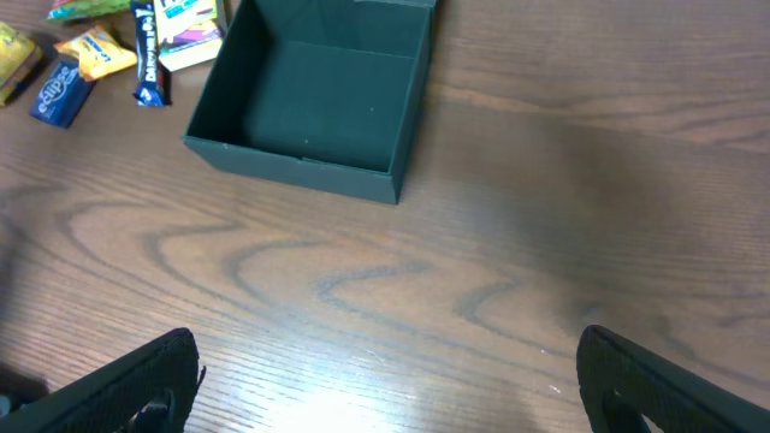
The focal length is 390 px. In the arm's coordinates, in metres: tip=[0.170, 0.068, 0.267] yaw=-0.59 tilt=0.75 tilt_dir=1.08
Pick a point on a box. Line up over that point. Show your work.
Box: at (306, 116)
Going straight down, the gripper lands at: (409, 346)
Error right in the image ≈ -0.113 m
Error up in the image ≈ 0.244 m
Image right, in the arm's axes = (cos(yaw), sin(yaw)) = (cos(-0.59), sin(-0.59)) = (0.831, -0.556)
Image up, in the arm's axes = (-sin(yaw), cos(yaw)) = (0.556, 0.831)
Move = error right × image right + error up × image up = -0.113 × (0.831, -0.556) + 0.244 × (0.556, 0.831) = (0.042, 0.266) m
Goal = tip + move = (0.170, 0.068) + (0.042, 0.266) = (0.212, 0.334) m
Distance to move = √(0.042² + 0.266²) = 0.269 m
Lined up to begin with (within 0.02 m)? 0.269 ≥ 0.02, so no
